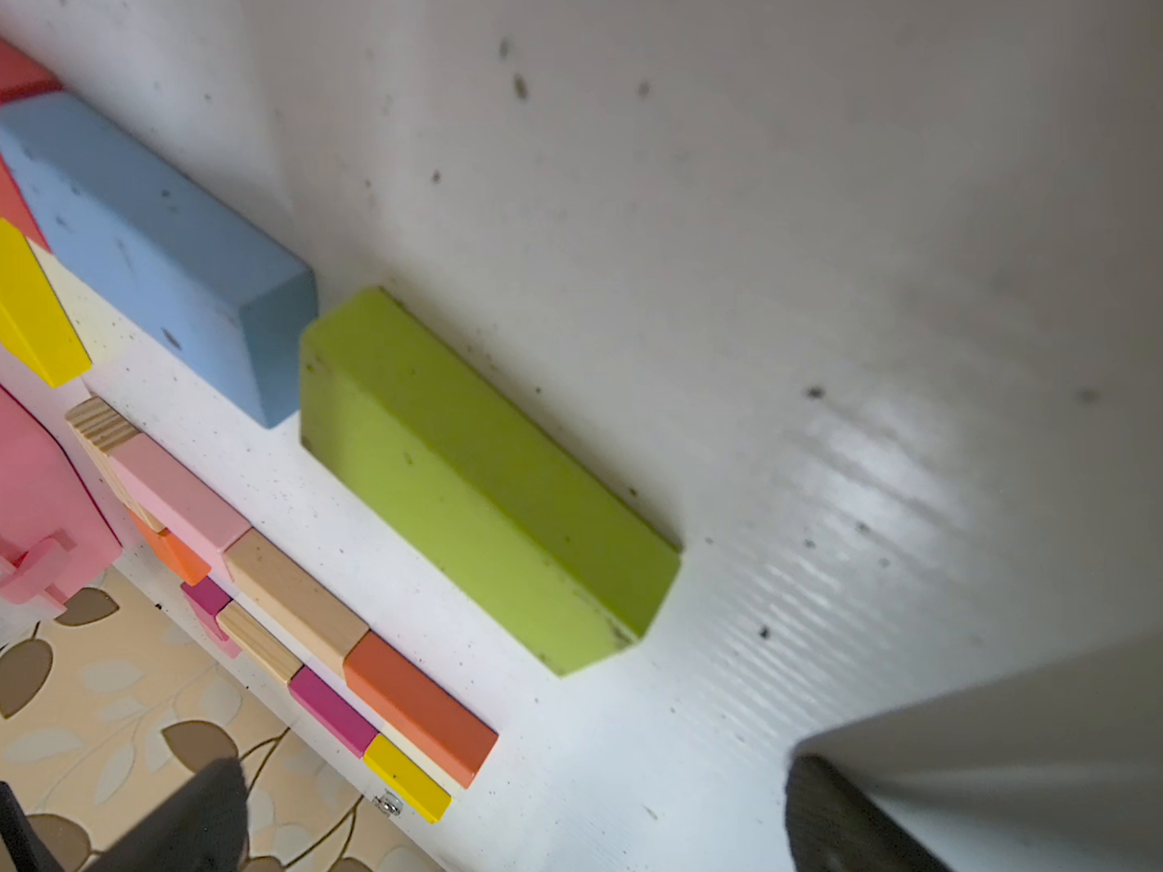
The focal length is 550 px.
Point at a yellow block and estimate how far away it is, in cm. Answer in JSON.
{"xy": [395, 768], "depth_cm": 31.8}
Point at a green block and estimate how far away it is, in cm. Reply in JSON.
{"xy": [416, 434], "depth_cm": 7.5}
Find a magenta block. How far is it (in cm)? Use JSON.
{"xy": [313, 693], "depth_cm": 32.6}
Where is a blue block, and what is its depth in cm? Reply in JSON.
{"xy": [171, 256], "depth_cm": 8.4}
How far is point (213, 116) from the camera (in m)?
0.081
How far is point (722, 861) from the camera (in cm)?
13.7
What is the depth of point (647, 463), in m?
0.074
